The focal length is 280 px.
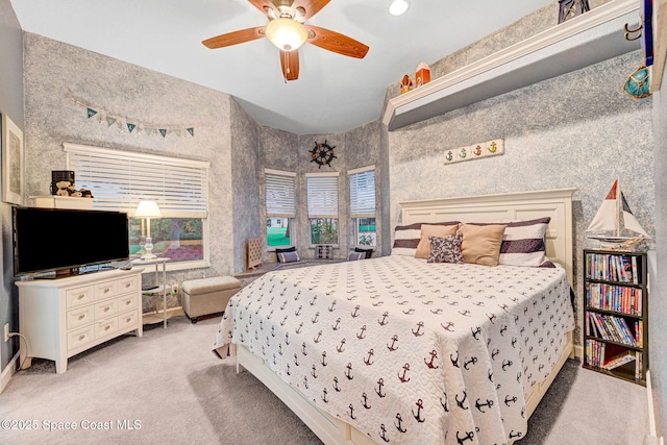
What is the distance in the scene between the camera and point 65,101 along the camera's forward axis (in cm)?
276

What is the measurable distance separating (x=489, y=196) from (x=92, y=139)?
13.6 ft

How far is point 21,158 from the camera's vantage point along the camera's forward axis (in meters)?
2.36

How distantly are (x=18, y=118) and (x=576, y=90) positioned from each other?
4763 mm

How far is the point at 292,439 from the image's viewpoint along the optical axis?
4.68 ft

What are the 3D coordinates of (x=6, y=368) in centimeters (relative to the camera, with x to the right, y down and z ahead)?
(-233, 104, 196)

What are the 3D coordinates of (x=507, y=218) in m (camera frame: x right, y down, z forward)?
(1.66, -0.04, 2.63)

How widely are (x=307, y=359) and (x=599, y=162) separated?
2.65 meters

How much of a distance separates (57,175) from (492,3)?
4074mm

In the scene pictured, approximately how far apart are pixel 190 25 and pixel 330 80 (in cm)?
158

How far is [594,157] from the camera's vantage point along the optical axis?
221cm

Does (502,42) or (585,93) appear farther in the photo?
(502,42)

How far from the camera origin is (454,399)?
0.93m

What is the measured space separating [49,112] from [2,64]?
652 mm

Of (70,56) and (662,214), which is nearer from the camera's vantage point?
(662,214)

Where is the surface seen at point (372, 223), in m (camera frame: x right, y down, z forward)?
(0.71, 0.02, 4.96)

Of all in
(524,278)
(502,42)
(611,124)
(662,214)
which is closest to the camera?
(662,214)

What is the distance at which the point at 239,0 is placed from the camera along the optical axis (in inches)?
86.9

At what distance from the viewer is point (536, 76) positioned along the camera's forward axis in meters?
2.39

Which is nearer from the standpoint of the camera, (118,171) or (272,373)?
(272,373)

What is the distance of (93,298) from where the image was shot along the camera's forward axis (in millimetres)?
2381

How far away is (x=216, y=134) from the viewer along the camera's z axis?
3.75 meters

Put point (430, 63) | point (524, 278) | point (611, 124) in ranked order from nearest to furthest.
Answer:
1. point (524, 278)
2. point (611, 124)
3. point (430, 63)
